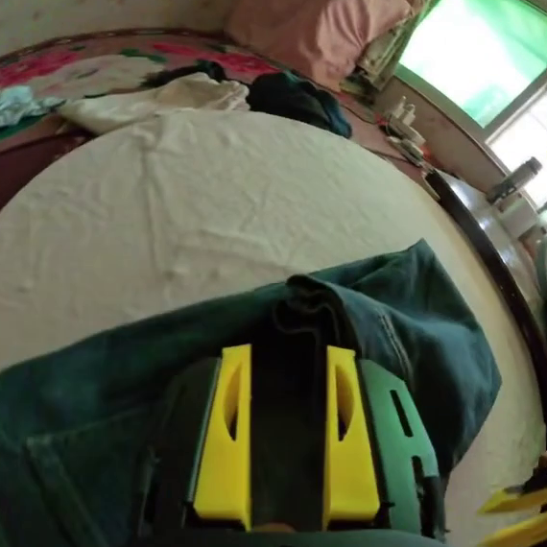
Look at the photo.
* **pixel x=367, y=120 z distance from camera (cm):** 138.5
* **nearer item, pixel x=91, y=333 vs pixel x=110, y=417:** pixel x=110, y=417
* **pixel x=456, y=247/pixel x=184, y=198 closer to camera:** pixel x=184, y=198
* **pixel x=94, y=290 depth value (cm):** 25.4
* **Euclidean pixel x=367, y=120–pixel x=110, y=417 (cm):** 168.8
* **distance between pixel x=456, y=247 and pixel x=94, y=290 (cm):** 83.7
